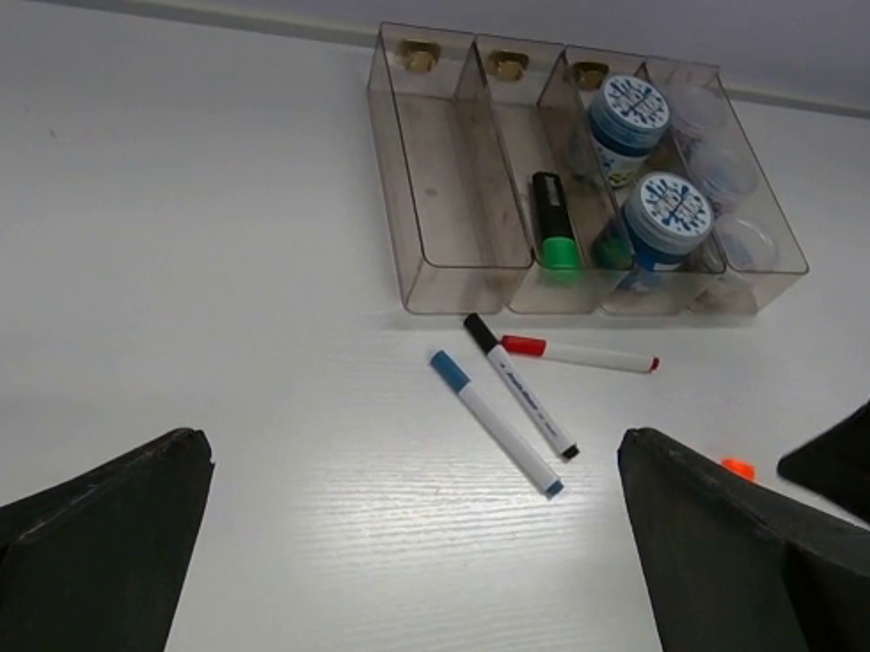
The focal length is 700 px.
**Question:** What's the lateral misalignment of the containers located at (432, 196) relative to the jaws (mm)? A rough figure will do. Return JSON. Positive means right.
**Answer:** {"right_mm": 1}

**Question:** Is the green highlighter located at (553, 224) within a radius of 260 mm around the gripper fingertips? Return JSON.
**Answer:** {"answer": false}

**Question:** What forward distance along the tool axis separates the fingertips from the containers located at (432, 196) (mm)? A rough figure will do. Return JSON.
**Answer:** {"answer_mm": 369}

